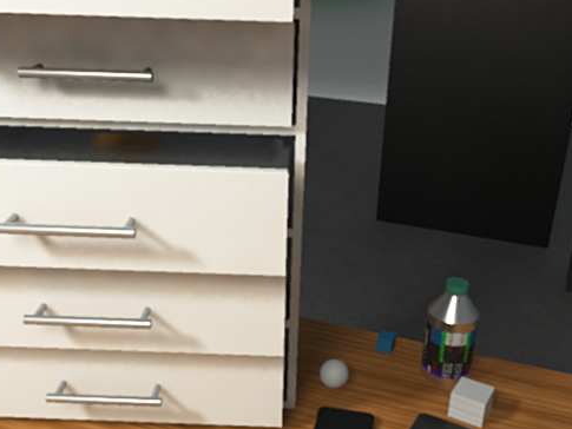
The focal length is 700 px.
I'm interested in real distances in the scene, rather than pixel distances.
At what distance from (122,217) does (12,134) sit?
0.26 m

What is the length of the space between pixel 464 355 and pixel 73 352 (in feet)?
1.69

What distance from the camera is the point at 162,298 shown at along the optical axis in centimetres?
76.6

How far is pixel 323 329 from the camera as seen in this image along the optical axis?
1105mm

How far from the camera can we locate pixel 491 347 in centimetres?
227.4

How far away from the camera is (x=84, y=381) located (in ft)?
2.77

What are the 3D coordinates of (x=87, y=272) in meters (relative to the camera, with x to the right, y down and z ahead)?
(-0.215, 0.063, 0.756)

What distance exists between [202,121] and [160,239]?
0.15 m

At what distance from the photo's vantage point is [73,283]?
76.2cm

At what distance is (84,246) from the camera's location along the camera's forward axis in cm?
69.9

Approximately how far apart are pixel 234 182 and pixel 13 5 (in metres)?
0.24

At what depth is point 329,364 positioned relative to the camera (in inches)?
37.35

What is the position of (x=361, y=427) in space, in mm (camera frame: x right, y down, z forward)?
(95, 269, 874)

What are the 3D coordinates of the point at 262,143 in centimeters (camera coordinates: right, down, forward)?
(-2.8, -8.6, 84.4)

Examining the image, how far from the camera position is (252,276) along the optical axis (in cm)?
75.2

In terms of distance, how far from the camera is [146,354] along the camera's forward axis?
2.718 feet
